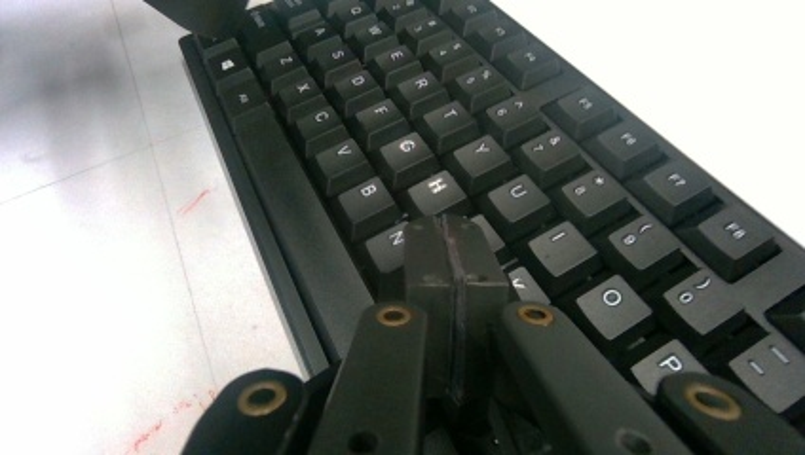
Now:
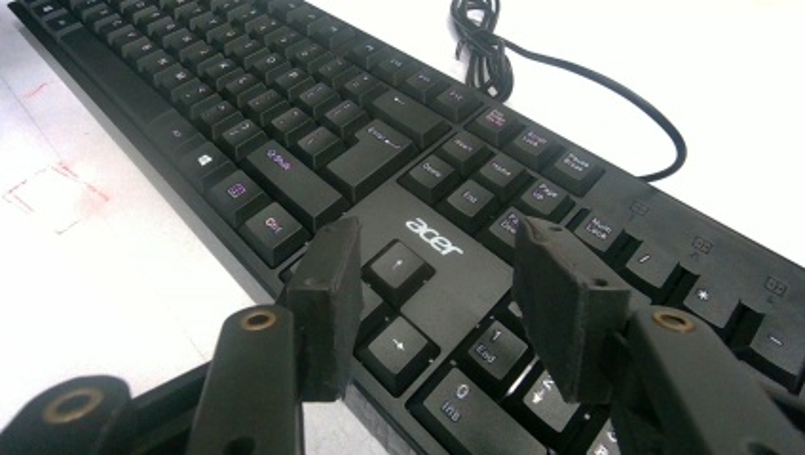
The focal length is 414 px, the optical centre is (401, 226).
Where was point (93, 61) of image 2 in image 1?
[282, 199]
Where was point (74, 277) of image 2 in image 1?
out of view
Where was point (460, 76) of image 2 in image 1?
out of view
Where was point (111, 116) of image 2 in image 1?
[302, 345]
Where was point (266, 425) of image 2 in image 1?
on the gripper
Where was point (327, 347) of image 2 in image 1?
on the gripper
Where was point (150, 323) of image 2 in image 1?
out of view
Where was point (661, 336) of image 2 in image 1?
on the gripper
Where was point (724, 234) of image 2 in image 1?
out of view
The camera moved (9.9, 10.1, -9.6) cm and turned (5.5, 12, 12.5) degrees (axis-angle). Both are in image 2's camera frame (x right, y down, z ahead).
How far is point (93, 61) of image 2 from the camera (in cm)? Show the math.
Match in image 1: (282, 199)
Lens distortion: small
Without the rotation = (282, 199) rotated by (-5.5, -12, -12.5) degrees = (182, 277)
Shift in y = 277 - 61 = 216 px
Pixels from centre = 277 - 226 = 51 px
Depth = (focal length * move down - pixels from centre * move ahead) / shift = (414 * 10.1 - 51 * (-9.6)) / 216 = (4181.4 - (-489.6)) / 216 = 4671 / 216 = 21.6 cm
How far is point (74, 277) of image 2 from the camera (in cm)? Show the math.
Match in image 1: out of view, so can't triangulate
Depth ~ 15.8 cm
